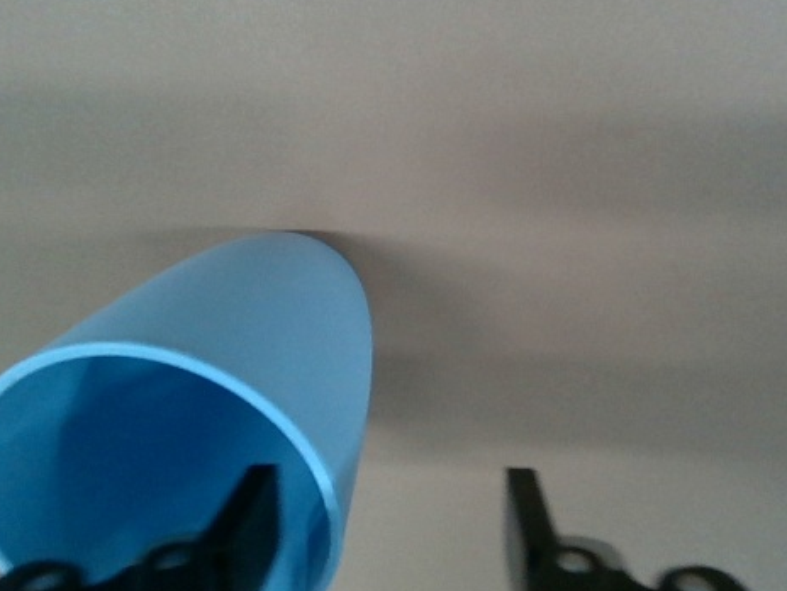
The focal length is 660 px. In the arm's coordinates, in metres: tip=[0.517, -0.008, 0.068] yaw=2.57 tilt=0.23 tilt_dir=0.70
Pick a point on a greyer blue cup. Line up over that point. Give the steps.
Greyer blue cup: at (104, 450)
Where the gripper would land: (420, 362)
Error right in the picture ≈ -0.075 m
Error up in the picture ≈ 0.010 m (measured parallel to the ground, though from here the point appears below the landing spot)
Picture right, in the arm's axes = (cos(yaw), sin(yaw)) = (cos(2.57), sin(2.57)) = (-0.841, 0.541)
Picture up, in the arm's axes = (-sin(yaw), cos(yaw)) = (-0.541, -0.841)
Move = error right × picture right + error up × picture up = -0.075 × (-0.841, 0.541) + 0.010 × (-0.541, -0.841) = (0.058, -0.049) m
New position = tip + move = (0.517, -0.008) + (0.058, -0.049) = (0.575, -0.057) m
Length of the move = √(0.058² + (-0.049)²) = 0.076 m
Already lined up (within 0.02 m)? 0.076 ≥ 0.02, so no
